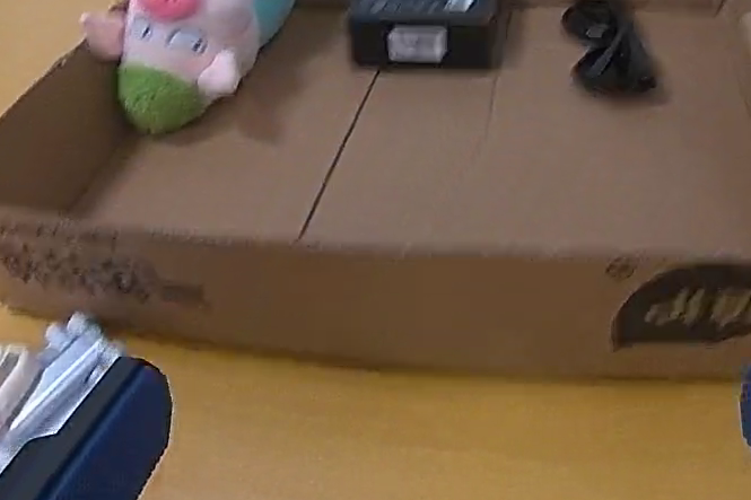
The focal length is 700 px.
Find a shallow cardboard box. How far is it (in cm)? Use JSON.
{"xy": [340, 288], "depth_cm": 26.0}
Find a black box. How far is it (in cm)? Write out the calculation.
Pixel: (430, 11)
Endpoints: (348, 13), (505, 13)
Span in the image = 505 - 348 = 157 px
Real span ≈ 10.7 cm
Depth = focal length * real span / span in the image = 700 * 10.7 / 157 = 47.7 cm
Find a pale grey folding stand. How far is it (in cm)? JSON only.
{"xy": [63, 373], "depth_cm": 27.9}
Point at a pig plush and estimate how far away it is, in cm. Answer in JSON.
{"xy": [193, 23], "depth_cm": 41.5}
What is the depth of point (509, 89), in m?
0.454
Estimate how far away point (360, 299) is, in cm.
26.4
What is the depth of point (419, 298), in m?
0.257
